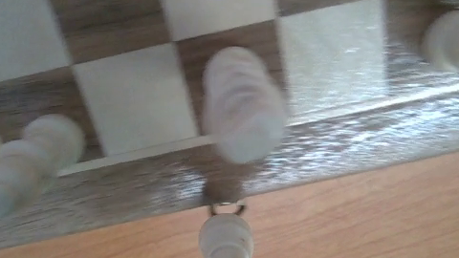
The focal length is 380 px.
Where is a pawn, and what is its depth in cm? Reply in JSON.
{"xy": [27, 165], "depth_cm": 8.9}
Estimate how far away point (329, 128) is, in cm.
12.2
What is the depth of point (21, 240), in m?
0.134
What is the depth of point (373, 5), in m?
0.107
